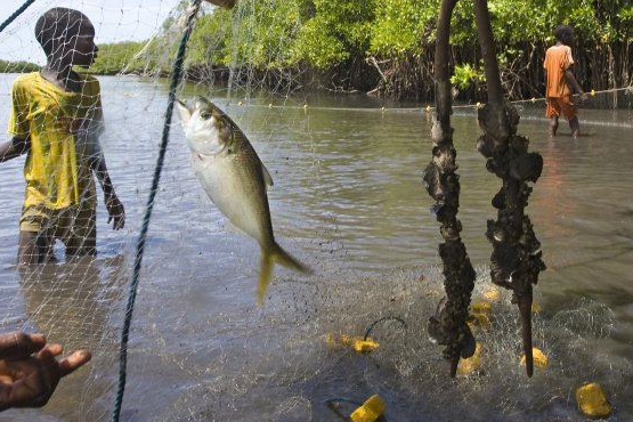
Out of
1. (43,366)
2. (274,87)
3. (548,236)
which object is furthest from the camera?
(548,236)

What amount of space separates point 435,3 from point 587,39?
14.9 ft

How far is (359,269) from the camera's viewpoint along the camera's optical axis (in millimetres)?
5945

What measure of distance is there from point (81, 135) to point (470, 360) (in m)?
2.28

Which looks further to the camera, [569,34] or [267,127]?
[569,34]

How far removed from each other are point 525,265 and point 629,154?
10037mm

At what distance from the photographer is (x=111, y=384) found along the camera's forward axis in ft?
13.9

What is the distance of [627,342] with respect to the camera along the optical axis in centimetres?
414

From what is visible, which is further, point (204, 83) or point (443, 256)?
point (204, 83)

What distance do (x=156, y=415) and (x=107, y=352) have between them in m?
0.83

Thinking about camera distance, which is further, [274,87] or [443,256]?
[274,87]

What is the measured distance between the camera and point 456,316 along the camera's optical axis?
6.65ft

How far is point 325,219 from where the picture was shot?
7832 millimetres

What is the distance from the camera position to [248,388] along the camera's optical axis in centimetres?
401

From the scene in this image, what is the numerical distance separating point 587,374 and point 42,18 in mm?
3216

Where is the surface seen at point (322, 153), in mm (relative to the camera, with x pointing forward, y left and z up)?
(12916, -114, 1020)

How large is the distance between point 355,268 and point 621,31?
16026mm

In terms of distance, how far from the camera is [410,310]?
15.3ft

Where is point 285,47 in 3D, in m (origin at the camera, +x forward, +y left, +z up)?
(5.57, 0.23, 1.25)

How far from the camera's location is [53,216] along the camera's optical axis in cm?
455

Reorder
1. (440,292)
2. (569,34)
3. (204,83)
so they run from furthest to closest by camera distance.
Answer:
(569,34) → (440,292) → (204,83)

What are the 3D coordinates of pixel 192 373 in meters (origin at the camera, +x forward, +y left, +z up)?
(4.29, 0.67, -0.89)

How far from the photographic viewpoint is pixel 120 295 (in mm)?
4804
